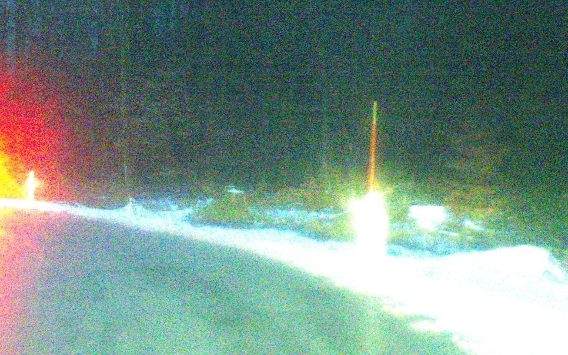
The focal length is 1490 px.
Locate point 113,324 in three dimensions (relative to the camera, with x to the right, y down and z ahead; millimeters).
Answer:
(-1535, 1310, 13390)

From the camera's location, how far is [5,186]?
131ft

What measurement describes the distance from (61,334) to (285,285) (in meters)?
4.35

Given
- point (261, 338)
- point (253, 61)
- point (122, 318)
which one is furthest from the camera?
point (253, 61)

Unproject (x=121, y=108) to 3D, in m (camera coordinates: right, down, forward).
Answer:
(-6.31, -2.68, 58.21)

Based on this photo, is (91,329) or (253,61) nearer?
(91,329)

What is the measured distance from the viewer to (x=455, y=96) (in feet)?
97.6

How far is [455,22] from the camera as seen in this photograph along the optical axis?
27717mm

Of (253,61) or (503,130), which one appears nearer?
(503,130)

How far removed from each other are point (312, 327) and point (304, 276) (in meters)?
6.04

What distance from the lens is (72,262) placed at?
21305 mm

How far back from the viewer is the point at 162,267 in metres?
19.6

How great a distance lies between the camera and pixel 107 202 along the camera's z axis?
47.5 metres

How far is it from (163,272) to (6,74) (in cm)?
6096

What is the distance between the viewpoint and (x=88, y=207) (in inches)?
1852

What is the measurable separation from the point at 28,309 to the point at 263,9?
54.3 meters

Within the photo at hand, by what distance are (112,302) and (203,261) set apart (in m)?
5.45

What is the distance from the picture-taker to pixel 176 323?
1352cm

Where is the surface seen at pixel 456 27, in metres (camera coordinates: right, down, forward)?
(3.20, -2.78, 27.78)

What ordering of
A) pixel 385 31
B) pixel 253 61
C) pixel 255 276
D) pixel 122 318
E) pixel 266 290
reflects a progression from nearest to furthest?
pixel 122 318, pixel 266 290, pixel 255 276, pixel 385 31, pixel 253 61

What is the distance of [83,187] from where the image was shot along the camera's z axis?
47640 mm

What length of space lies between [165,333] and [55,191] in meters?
27.8
